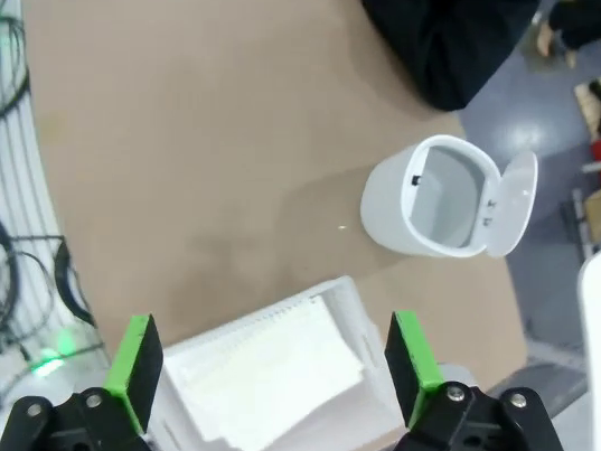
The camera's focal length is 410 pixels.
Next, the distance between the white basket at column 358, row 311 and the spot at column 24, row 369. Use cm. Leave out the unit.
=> 58.2
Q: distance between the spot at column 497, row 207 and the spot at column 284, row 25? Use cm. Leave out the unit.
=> 38.4
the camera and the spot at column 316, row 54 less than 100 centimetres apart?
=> Yes
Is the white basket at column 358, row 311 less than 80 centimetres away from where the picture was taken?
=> Yes
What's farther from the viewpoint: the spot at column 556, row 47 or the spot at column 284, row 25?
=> spot at column 556, row 47
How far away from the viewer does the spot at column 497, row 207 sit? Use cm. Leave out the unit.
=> 43.5
